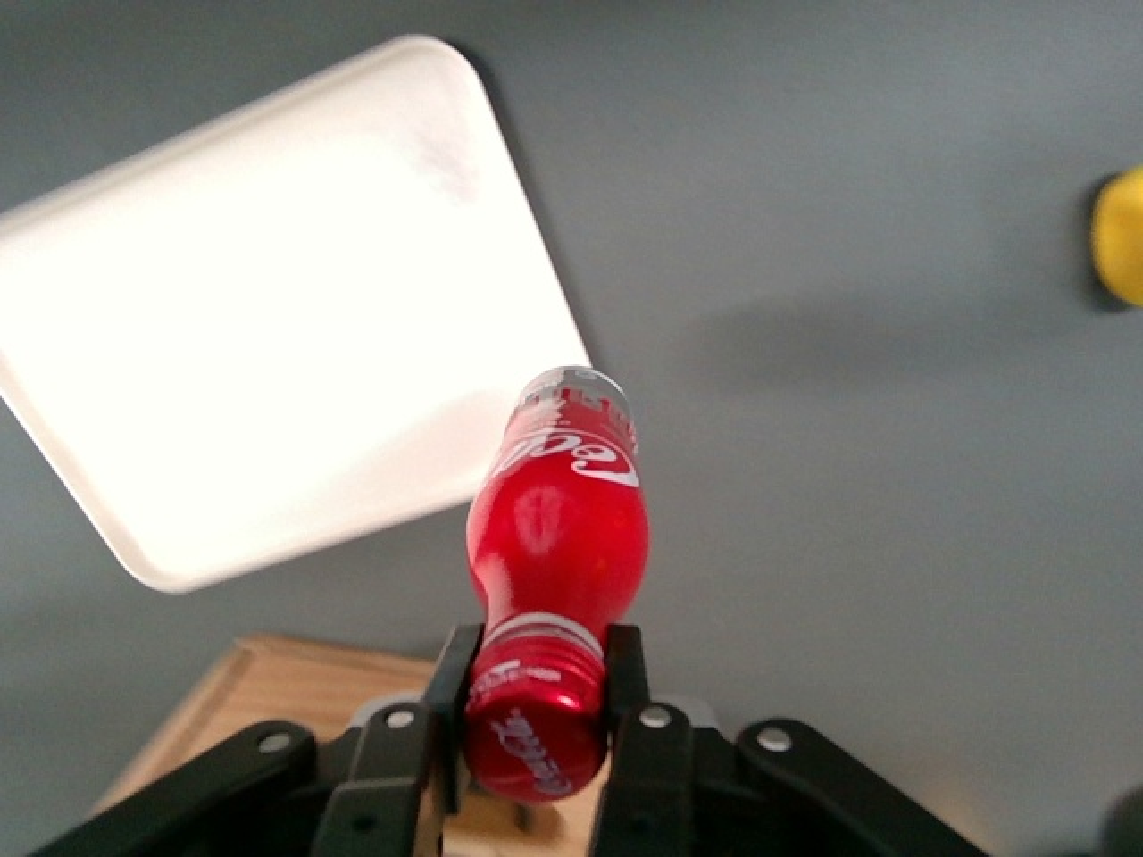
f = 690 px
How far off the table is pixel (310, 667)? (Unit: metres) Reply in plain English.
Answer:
Relative to the table, the height of pixel (310, 667) is 0.023 meters.
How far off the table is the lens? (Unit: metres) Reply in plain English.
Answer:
The camera is 0.424 meters above the table.
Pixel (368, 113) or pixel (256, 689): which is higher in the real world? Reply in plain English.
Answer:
The one that's higher is pixel (256, 689).
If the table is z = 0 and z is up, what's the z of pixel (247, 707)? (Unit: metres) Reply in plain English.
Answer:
Pixel (247, 707) is 0.066 meters above the table.
